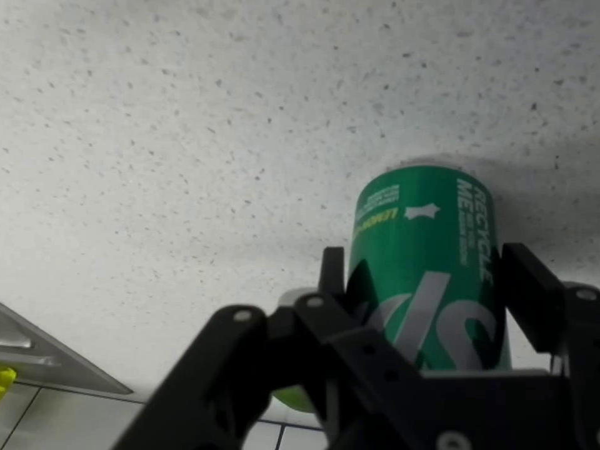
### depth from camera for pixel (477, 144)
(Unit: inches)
~6.5 in

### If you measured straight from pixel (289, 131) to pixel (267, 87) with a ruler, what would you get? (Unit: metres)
~0.021 m

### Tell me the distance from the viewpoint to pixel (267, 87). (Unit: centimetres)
~17.2 cm

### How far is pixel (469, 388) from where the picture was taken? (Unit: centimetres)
~8.8 cm

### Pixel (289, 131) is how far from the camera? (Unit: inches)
~7.3 in

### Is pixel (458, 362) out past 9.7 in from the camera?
no

